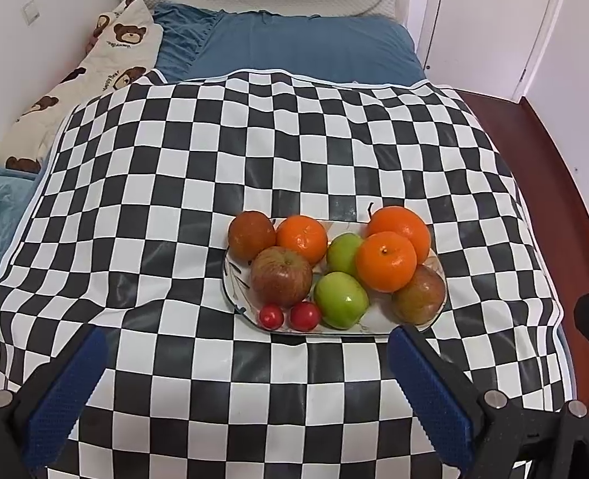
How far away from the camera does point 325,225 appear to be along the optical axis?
443mm

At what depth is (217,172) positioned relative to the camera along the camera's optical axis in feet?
1.424

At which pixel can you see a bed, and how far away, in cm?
(298, 48), 127.4 cm

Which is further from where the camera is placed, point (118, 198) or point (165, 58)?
point (165, 58)

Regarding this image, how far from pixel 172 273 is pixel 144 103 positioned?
0.260m

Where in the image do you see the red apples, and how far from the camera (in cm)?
(280,275), 33.9 cm

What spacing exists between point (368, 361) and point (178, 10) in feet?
5.814

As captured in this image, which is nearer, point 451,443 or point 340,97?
point 451,443

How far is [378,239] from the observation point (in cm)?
34.2

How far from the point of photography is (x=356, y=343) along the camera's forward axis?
0.355m

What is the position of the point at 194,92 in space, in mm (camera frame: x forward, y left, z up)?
(460, 144, 219)

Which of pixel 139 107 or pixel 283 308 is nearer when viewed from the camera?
pixel 283 308

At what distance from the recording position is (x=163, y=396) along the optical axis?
295 mm

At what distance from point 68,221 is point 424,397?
1.592 ft

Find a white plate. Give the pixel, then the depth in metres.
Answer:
(237, 288), 0.380 metres

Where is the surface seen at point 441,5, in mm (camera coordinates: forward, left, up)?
(1491, -903, 1301)

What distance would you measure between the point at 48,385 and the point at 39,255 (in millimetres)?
436

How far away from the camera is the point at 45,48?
0.928m

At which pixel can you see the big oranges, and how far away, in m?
[386,261], 0.331 m

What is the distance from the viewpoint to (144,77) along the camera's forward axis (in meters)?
0.493

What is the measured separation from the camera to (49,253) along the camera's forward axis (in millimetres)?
388
